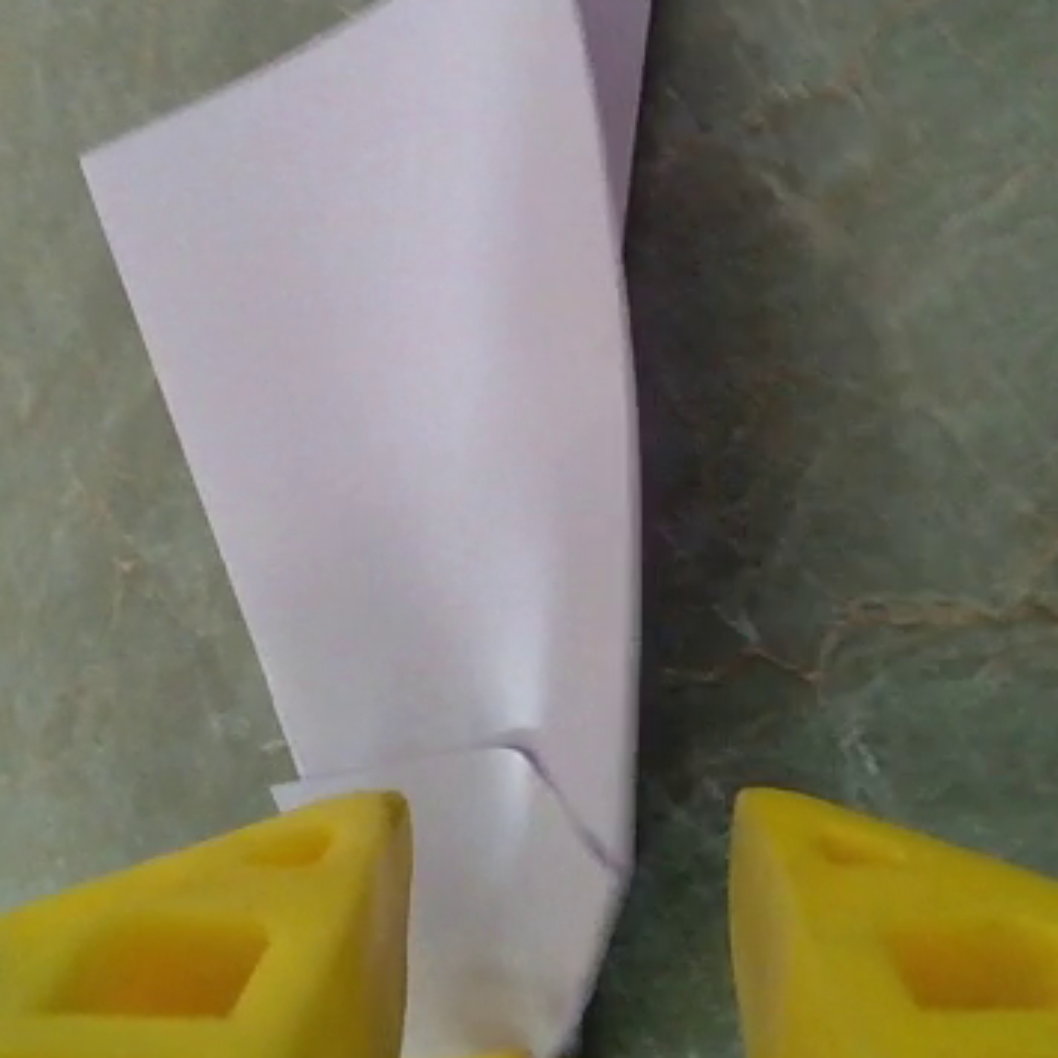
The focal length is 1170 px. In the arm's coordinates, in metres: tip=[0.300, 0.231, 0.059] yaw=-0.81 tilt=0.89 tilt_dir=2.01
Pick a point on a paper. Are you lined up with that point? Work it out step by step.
Paper: pixel (364, 242)
Going straight down, the gripper lands at: (892, 692)
Gap right in the image: about -0.079 m
Gap up in the image: about 0.043 m
Image right, in the arm's axes = (cos(yaw), sin(yaw)) = (cos(-0.81), sin(-0.81)) = (0.689, -0.724)
Image up, in the arm's axes = (-sin(yaw), cos(yaw)) = (0.724, 0.689)
Move = gap right * image right + gap up * image up = -0.079 * (0.689, -0.724) + 0.043 * (0.724, 0.689) = (-0.023, 0.087) m
Target = tip + move = (0.300, 0.231) + (-0.023, 0.087) = (0.277, 0.318) m
Length of the move = sqrt((-0.023)^2 + 0.087^2) = 0.090 m
Lined up (within 0.02 m)? 0.090 >= 0.02, so no
